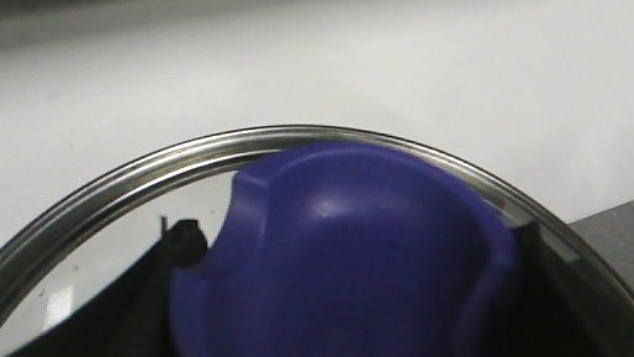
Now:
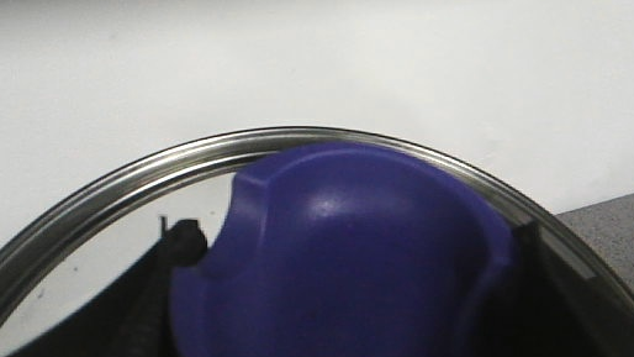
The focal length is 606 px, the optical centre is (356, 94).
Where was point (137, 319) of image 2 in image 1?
on the gripper
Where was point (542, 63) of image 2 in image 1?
[499, 86]
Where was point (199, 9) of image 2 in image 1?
[138, 63]
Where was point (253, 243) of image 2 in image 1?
on the gripper
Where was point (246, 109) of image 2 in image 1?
hidden
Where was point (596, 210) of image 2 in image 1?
[576, 228]
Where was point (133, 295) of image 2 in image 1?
on the gripper
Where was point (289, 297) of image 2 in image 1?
moved
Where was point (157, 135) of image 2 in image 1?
hidden
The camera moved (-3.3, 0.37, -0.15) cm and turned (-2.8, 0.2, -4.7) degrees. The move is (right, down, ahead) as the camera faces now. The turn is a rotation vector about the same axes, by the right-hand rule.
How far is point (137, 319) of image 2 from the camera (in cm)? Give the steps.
Match in image 1: it moves with the camera, so can't triangulate
Depth by eye: about 7.8 cm
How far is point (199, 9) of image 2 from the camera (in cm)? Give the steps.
Match in image 1: (138, 63)
Lens distortion: small
With the camera's turn undone = (138, 63) rotated by (2.8, -0.2, 4.7) degrees = (139, 15)
Parallax in x = 139 - 199 = -60 px
Pixels from centre = 139 - 356 = -217 px
Depth = (focal length * move right - pixels from centre * move ahead) / parallax = (606 * (-3.3) - (-217) * (-0.15)) / (-60) = (-1999.8 - 32.55) / (-60) = -2032.35 / (-60) = 33.9 cm
